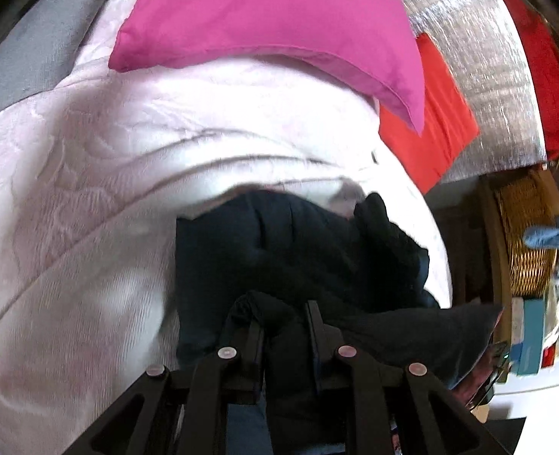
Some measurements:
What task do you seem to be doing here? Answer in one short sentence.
I seem to be handling laundry, moving a dark garment near a basket.
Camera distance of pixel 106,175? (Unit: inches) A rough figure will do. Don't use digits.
five inches
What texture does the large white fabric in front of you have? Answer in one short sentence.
It looks puckered and quilted, with wrinkled seams.
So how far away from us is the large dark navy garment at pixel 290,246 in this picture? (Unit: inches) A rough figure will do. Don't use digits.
seven inches
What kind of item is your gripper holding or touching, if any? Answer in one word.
Garment
